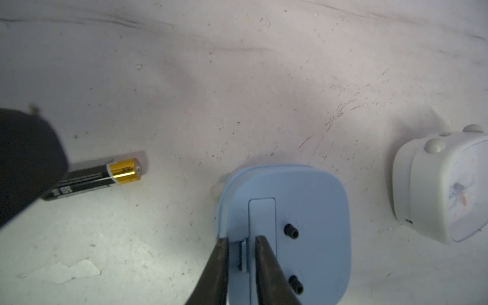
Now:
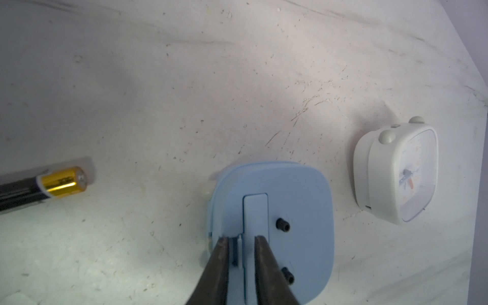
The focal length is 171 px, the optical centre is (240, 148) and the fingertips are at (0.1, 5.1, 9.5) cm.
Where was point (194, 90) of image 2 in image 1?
[232, 93]
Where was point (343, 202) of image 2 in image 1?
[379, 213]
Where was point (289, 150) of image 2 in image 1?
[322, 155]
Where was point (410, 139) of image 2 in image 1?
[464, 150]
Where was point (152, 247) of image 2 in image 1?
[190, 236]
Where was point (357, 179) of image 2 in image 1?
[396, 189]
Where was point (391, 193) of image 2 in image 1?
[439, 209]
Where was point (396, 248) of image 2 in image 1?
[442, 270]
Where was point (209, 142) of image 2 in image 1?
[244, 143]
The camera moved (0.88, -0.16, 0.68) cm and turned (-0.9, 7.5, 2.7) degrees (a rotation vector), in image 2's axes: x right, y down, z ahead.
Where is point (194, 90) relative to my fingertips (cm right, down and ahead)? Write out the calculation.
Same point in image 1: (232, 93)
Lens distortion: small, but non-square pixels can throw off triangulation
Estimated depth ≈ 12.9 cm
Right of the camera ≈ -3.5 cm
Down from the camera ≈ -4.1 cm
Offset = (right, down, depth) − fingertips = (-3.5, -4.1, 12.9) − (0.1, 5.1, 9.5) = (-3.6, -9.2, 3.4) cm
If I closed now, would that point be between the fingertips? no
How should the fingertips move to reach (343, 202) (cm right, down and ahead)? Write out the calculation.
Same point in image 1: (379, 213)
Lens distortion: small
Corrected for the turn = (379, 213) rotated by (0.9, -7.5, -2.7) degrees = (347, 199)
Disparity in x = 347 − 343 = 4 px, too small to triangulate
Estimated depth ≈ 18.9 cm
Right of the camera ≈ 11.3 cm
Down from the camera ≈ 5.5 cm
Offset = (right, down, depth) − fingertips = (11.3, 5.5, 18.9) − (0.1, 5.1, 9.5) = (11.2, 0.4, 9.4) cm
If I closed now, would that point be between the fingertips? no
